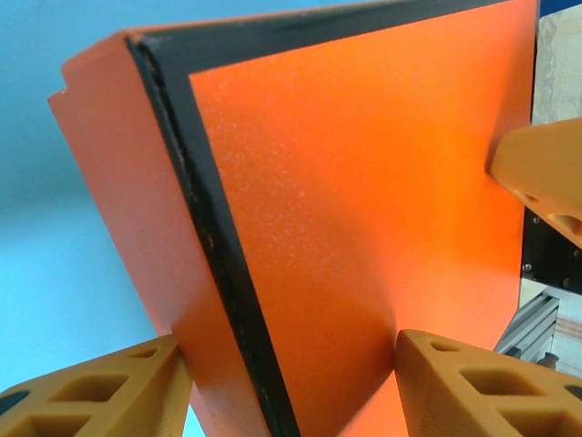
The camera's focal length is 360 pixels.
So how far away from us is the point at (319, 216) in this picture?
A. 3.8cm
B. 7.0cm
B. 7.0cm
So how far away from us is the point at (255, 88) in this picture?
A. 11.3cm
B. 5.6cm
B. 5.6cm
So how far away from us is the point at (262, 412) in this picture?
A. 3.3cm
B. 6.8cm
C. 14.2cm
B. 6.8cm
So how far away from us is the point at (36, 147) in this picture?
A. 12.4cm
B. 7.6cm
A. 12.4cm
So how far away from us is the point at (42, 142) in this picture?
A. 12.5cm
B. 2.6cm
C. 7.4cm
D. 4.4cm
A. 12.5cm
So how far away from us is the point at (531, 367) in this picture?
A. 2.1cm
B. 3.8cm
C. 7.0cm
C. 7.0cm
